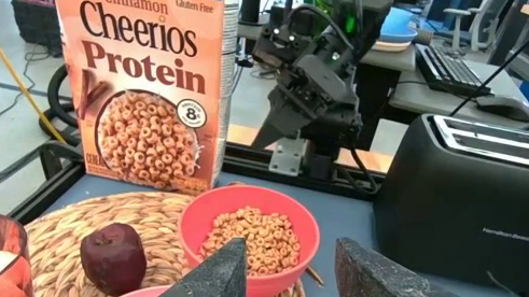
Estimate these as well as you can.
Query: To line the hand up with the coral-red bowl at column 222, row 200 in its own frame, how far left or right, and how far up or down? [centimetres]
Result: left 6.2 centimetres, down 9.6 centimetres
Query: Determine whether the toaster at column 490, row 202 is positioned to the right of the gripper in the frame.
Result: yes
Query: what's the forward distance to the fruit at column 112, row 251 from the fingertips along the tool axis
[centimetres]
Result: about 19.1 centimetres
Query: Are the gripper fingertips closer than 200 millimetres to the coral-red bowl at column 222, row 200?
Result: no
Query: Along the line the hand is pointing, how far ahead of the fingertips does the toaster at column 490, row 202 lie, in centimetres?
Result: about 25.6 centimetres
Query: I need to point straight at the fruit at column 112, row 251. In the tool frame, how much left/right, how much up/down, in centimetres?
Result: left 15.4 centimetres, down 10.6 centimetres
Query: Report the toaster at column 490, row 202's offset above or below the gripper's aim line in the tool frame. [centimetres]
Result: down 8.2 centimetres
